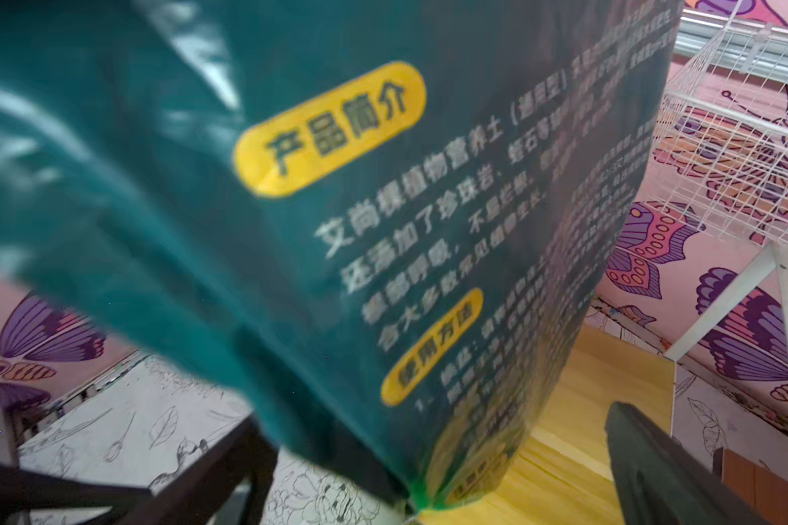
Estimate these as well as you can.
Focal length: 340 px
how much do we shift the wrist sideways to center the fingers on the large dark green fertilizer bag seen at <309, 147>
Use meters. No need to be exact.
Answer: 0.02 m to the left
